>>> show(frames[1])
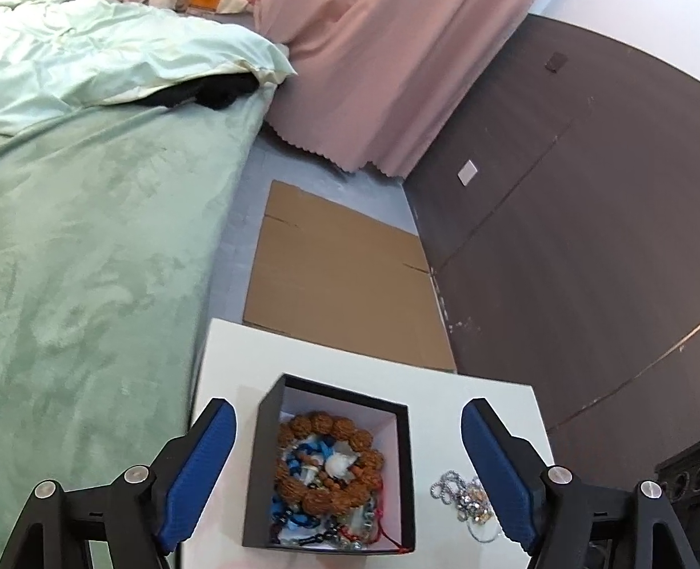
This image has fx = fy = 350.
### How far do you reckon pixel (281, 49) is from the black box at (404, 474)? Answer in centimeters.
141.3

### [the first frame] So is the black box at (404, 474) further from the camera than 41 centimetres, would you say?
nope

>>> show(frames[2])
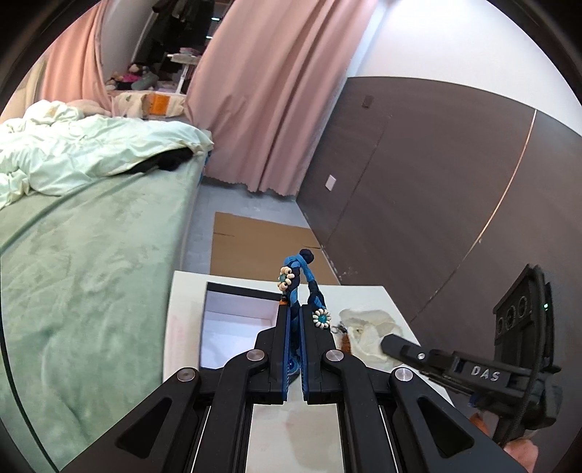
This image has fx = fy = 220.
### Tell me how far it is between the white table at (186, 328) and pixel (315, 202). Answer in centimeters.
146.5

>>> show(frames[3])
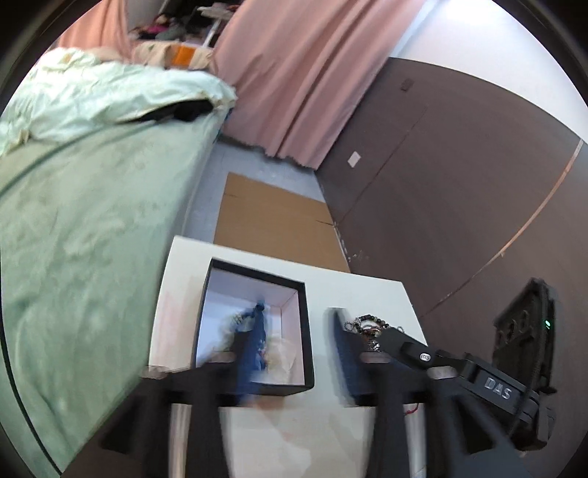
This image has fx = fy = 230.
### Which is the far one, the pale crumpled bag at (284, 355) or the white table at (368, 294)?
white table

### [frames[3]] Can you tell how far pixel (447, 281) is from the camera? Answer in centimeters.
66.7

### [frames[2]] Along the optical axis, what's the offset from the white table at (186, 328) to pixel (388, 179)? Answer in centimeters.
71.7

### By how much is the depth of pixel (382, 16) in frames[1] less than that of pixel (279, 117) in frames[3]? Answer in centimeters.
20.8

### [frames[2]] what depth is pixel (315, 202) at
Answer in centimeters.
161.2

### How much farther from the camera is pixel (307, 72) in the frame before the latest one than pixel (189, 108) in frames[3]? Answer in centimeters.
67.0

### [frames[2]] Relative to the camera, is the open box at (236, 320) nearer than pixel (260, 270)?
yep

